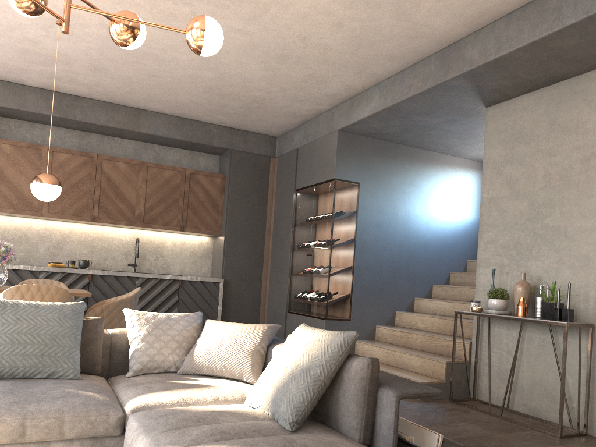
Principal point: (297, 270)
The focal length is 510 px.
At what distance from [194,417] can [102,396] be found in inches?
24.6

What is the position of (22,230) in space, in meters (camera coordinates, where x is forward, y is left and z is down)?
(6.43, 3.45, -0.50)

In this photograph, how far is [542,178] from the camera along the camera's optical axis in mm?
4289

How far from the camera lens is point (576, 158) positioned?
159 inches

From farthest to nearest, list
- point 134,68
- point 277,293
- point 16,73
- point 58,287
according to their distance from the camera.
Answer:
point 277,293
point 16,73
point 134,68
point 58,287

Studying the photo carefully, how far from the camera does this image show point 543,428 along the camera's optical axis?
12.8 ft

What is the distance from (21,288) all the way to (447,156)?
5.21m

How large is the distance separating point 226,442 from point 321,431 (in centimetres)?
44

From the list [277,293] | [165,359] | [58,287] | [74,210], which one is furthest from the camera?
[277,293]

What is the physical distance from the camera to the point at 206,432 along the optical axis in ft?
6.42

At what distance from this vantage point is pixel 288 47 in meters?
4.58

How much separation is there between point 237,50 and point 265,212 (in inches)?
114

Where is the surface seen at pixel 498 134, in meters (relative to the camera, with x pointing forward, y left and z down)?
(4.74, -1.85, -1.26)

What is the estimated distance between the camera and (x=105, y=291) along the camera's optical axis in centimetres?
635

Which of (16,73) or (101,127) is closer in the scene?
(16,73)

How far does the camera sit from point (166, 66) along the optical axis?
17.0 feet

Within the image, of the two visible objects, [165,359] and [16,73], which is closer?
[165,359]

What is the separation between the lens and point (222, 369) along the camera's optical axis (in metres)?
2.99

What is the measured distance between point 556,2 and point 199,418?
11.4 ft

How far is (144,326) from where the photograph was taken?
314cm

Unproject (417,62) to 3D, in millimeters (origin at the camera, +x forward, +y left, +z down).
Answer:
(4705, -1089, -1904)

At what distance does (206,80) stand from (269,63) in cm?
88

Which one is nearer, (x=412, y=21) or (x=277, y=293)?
(x=412, y=21)
